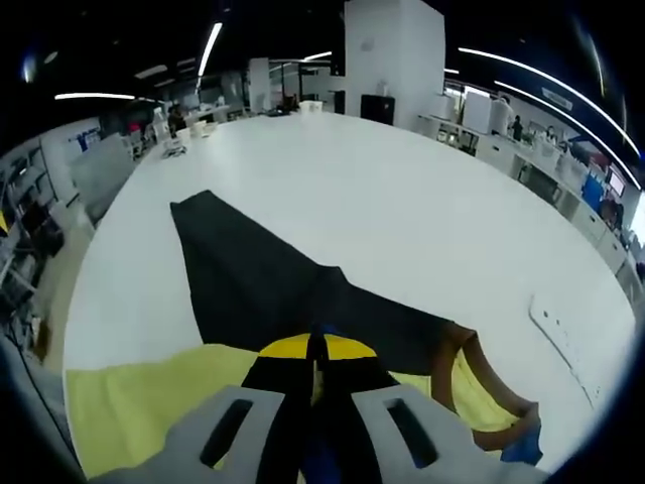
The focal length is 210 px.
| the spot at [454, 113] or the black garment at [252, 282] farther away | spot at [454, 113] |
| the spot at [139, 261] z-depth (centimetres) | 22.9 |
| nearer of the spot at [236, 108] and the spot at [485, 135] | spot at [485, 135] |
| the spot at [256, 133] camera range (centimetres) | 75.9 |
